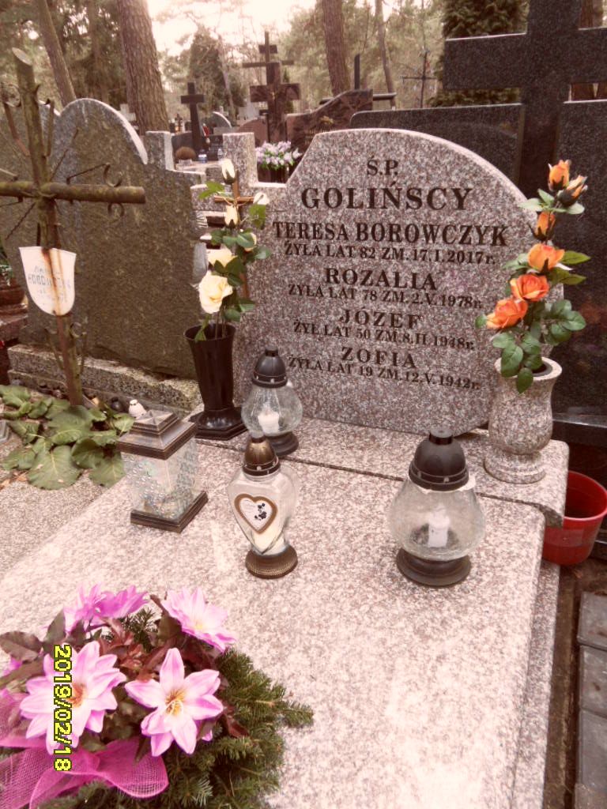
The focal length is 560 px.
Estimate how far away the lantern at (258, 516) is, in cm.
102.3
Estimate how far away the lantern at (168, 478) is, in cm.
118.3
